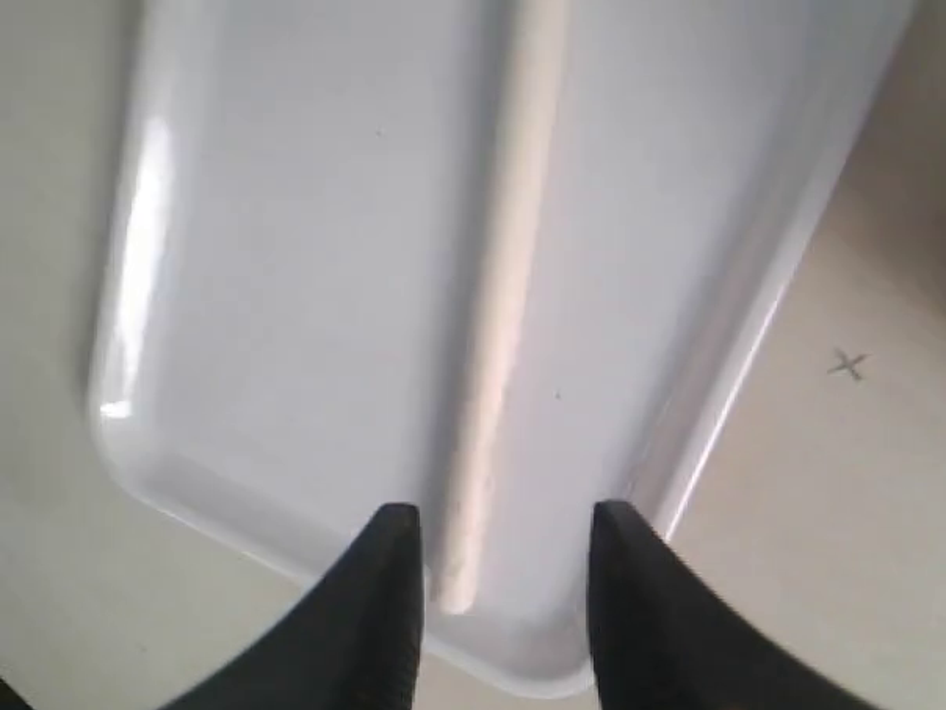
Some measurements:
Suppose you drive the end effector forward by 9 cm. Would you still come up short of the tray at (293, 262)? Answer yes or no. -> yes
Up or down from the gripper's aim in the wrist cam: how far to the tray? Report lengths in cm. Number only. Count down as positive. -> -1.4
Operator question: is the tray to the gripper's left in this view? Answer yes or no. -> yes
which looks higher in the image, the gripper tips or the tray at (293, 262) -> the tray at (293, 262)
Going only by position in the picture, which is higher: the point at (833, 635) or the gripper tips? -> the gripper tips
